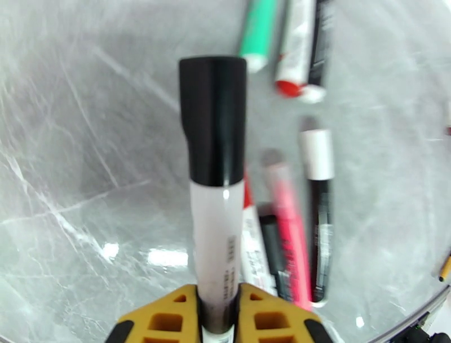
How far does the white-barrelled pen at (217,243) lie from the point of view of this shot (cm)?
Close to 6.2 cm.

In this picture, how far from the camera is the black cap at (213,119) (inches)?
I'd estimate 2.0 in.

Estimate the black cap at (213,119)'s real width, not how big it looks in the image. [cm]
Roughly 1.4 cm.

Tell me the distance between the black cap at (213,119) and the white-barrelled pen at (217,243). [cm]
About 3.2 cm apart.

